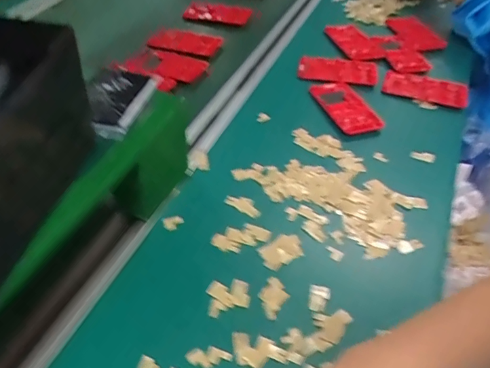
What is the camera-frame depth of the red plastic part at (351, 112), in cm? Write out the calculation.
Opposite edges: (309, 88), (384, 127)
Real size parallel to the image plane ≈ 12.5 cm
Apparent size = √((384 - 309)² + (127 - 88)²) = 85 px
Focal length ≈ 450 px
Depth = focal length × real size / apparent size = 450 × 12.5 / 85 = 66.2 cm
